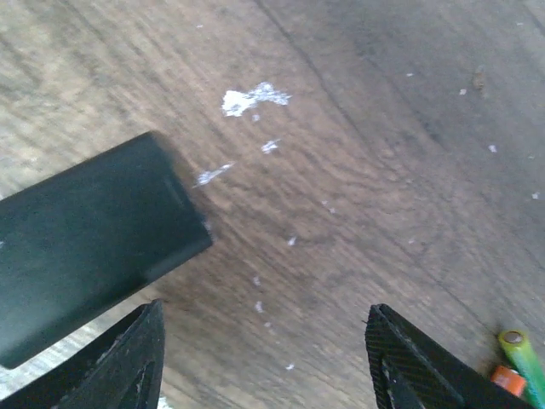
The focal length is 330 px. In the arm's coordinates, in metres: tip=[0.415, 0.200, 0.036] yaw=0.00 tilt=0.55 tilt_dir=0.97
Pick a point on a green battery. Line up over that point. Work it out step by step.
Green battery: pixel (515, 344)
Going straight down, the gripper lands at: (259, 306)
Error right in the image ≈ 0.112 m
Error up in the image ≈ -0.025 m
Image right, in the arm's axes = (cos(yaw), sin(yaw)) = (cos(0.00), sin(0.00)) = (1.000, 0.000)
Image up, in the arm's axes = (-sin(yaw), cos(yaw)) = (0.000, 1.000)
Move = error right * image right + error up * image up = 0.112 * (1.000, 0.000) + (-0.025) * (0.000, 1.000) = (0.112, -0.025) m
New position = tip + move = (0.415, 0.200) + (0.112, -0.025) = (0.527, 0.175) m
Length of the move = sqrt(0.112^2 + (-0.025)^2) = 0.115 m
Lined up before the move (within 0.02 m)? 0.115 >= 0.02, so no
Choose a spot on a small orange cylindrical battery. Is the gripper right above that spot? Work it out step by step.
Small orange cylindrical battery: pixel (504, 377)
Going straight down, the gripper lands at: (259, 306)
Error right in the image ≈ 0.107 m
Error up in the image ≈ -0.039 m
Image right, in the arm's axes = (cos(yaw), sin(yaw)) = (cos(0.00), sin(0.00)) = (1.000, 0.000)
Image up, in the arm's axes = (-sin(yaw), cos(yaw)) = (0.000, 1.000)
Move = error right * image right + error up * image up = 0.107 * (1.000, 0.000) + (-0.039) * (0.000, 1.000) = (0.107, -0.039) m
New position = tip + move = (0.415, 0.200) + (0.107, -0.039) = (0.522, 0.161) m
Length of the move = sqrt(0.107^2 + (-0.039)^2) = 0.114 m
Lined up (within 0.02 m)? 0.114 >= 0.02, so no
